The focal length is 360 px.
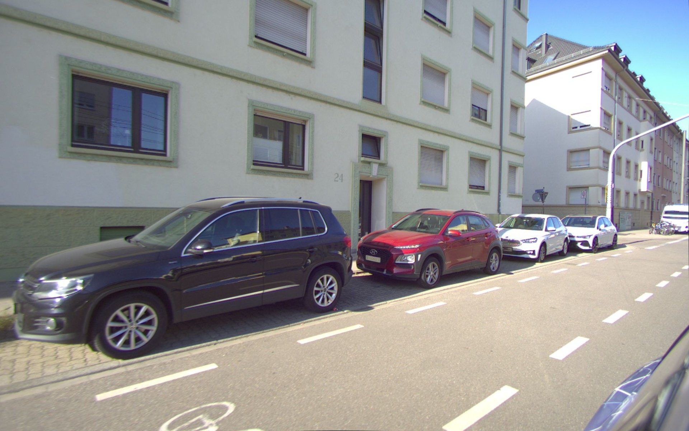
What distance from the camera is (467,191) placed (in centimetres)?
1574

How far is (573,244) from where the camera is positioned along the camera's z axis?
1400cm

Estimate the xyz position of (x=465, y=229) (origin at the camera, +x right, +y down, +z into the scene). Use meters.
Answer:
(2.92, 0.40, 8.31)

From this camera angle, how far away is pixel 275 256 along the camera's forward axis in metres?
4.80

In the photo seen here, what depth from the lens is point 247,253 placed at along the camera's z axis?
4479 mm

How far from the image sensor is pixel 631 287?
7.24 meters

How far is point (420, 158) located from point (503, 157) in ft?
21.5

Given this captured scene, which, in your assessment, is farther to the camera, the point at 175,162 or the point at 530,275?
the point at 530,275

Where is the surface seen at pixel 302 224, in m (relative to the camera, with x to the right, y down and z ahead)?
(-0.57, 0.19, 5.40)

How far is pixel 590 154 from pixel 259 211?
33.4 meters

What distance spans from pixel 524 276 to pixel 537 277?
10.6 inches

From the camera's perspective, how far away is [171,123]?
783cm

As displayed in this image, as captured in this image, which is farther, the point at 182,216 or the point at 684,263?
the point at 684,263

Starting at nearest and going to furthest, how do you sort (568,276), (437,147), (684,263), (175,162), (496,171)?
(175,162) < (568,276) < (684,263) < (437,147) < (496,171)

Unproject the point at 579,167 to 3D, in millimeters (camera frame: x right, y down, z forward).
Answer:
(20318, -3588, 30160)

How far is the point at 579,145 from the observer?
30.1 meters

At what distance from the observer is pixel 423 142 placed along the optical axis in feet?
44.8

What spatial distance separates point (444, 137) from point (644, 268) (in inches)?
302

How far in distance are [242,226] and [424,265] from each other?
3.66 m

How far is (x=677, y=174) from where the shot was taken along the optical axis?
53283 mm

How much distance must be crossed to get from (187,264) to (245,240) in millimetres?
1246

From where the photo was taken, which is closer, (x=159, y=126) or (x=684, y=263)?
(x=159, y=126)

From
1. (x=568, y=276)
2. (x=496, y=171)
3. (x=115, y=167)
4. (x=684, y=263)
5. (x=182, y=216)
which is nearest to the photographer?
(x=182, y=216)
